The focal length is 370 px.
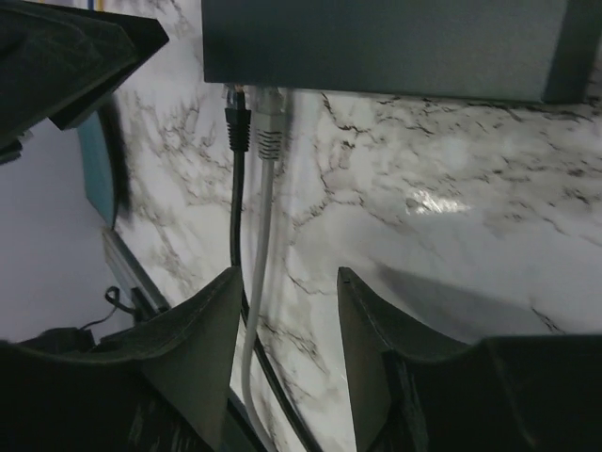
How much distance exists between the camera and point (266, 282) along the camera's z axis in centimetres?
22.8

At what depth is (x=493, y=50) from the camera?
7.9cm

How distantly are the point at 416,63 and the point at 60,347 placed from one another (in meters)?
0.453

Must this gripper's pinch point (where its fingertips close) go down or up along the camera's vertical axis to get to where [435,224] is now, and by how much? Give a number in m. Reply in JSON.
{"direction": "up", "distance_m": 0.021}

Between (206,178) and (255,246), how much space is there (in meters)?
0.072

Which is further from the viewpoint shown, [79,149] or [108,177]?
[79,149]

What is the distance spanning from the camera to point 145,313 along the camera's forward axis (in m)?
0.489

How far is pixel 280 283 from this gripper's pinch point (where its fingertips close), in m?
0.068

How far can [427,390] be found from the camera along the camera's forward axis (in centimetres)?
4.9

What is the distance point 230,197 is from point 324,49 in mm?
142

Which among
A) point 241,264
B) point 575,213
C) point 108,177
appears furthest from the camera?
point 108,177

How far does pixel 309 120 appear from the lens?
0.167 meters

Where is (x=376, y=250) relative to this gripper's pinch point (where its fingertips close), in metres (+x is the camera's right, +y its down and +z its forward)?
(0.036, -0.011, 0.002)

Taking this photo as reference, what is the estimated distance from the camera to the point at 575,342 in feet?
0.110

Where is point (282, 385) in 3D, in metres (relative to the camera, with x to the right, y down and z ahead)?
(-0.014, 0.102, 0.240)

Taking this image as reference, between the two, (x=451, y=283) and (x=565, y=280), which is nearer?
(x=565, y=280)

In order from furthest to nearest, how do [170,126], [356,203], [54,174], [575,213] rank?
1. [54,174]
2. [170,126]
3. [356,203]
4. [575,213]

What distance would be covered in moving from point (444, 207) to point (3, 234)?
67.7cm

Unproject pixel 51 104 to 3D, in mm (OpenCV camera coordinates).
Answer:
(-95, -46, 137)

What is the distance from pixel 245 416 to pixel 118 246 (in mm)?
406

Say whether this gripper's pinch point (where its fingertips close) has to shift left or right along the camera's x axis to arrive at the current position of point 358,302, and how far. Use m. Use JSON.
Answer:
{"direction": "right", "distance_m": 0.021}

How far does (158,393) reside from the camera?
6.4 cm

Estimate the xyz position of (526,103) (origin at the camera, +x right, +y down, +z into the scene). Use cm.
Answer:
(4.7, -2.6, 7.7)

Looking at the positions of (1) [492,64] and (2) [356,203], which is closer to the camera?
(1) [492,64]

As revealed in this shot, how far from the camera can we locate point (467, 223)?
11.8 cm

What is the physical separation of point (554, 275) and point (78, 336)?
18.31 inches

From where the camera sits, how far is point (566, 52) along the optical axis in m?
0.073
